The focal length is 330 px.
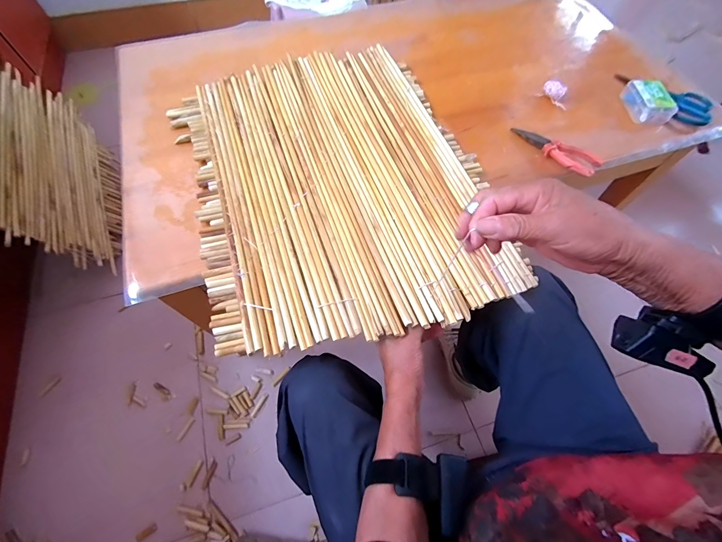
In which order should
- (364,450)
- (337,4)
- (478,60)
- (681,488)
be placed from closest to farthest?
(681,488) < (364,450) < (478,60) < (337,4)

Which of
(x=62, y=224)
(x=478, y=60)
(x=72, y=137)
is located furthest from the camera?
(x=72, y=137)

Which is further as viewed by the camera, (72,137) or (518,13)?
(72,137)

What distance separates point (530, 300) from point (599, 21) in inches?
29.30

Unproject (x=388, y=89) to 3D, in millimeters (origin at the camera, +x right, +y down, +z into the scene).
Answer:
(50, -326, 586)

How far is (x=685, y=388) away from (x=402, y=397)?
0.809 meters

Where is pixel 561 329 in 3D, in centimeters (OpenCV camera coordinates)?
(25.2, 7.4, 40.8)

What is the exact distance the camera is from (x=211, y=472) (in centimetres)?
70.9

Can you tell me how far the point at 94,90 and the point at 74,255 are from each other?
808mm

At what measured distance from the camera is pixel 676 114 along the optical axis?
577mm

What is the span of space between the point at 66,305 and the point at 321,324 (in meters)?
0.811

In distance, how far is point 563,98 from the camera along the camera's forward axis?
0.600m

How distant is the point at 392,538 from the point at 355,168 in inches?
17.79

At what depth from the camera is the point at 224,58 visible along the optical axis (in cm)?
62.5

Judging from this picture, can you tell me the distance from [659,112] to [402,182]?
48.4cm

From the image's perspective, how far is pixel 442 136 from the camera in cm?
53.6

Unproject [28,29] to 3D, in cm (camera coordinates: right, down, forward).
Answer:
(-103.4, -74.8, 101.2)

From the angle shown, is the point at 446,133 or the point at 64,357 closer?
the point at 446,133

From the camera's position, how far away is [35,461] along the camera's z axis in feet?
2.283

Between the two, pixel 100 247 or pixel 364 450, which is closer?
pixel 364 450

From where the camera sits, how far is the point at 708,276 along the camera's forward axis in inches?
8.91

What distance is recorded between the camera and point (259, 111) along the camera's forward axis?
0.554 metres

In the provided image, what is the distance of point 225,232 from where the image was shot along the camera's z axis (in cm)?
44.5
